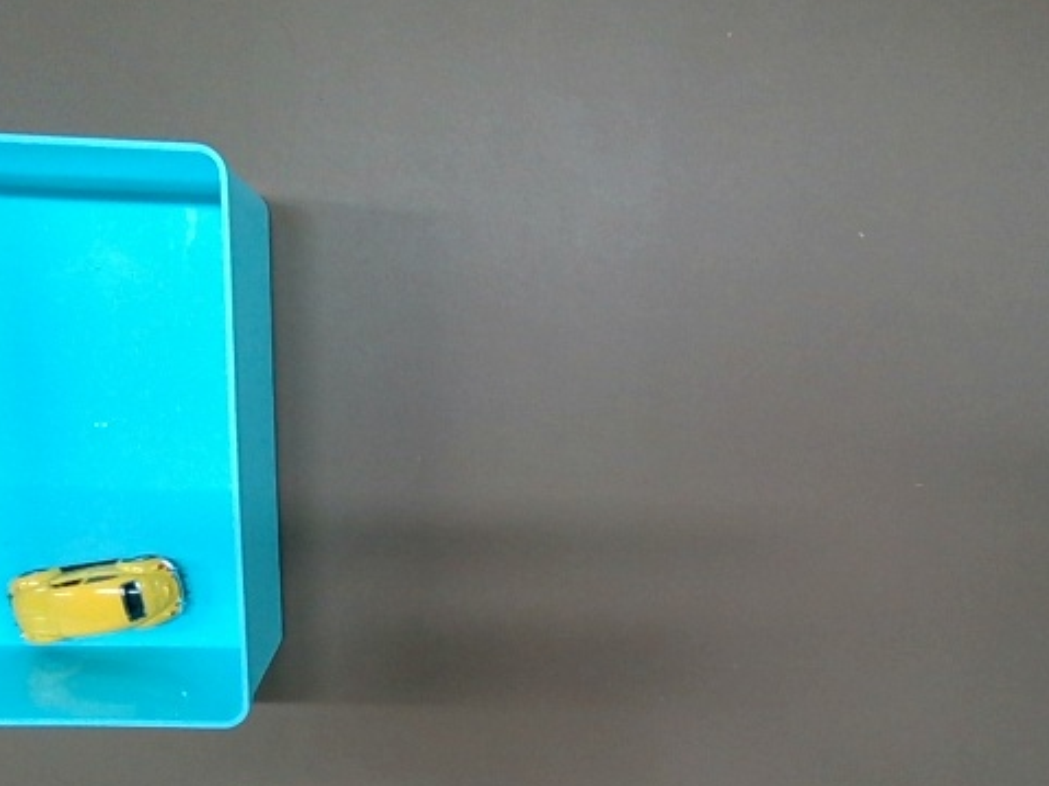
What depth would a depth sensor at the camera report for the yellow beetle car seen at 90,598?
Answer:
Somewhere near 53.9 centimeters.
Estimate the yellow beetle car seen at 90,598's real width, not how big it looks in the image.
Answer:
Just about 4.4 centimeters.
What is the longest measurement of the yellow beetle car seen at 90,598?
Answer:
close to 10.6 centimeters
